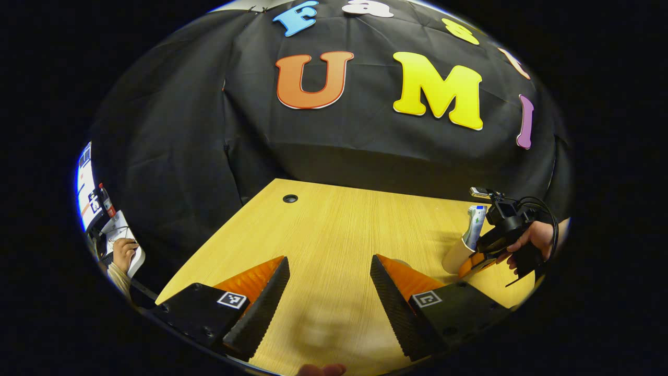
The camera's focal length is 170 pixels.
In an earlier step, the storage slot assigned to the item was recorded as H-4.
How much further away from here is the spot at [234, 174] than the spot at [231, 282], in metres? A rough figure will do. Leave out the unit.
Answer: 0.57
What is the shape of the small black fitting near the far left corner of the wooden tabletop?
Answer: The fitting is round.
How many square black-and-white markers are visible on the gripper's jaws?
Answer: Two markers.
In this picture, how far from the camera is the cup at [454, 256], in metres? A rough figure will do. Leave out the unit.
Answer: 0.26
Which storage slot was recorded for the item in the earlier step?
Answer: Slot H-4.
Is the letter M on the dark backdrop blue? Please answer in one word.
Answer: No
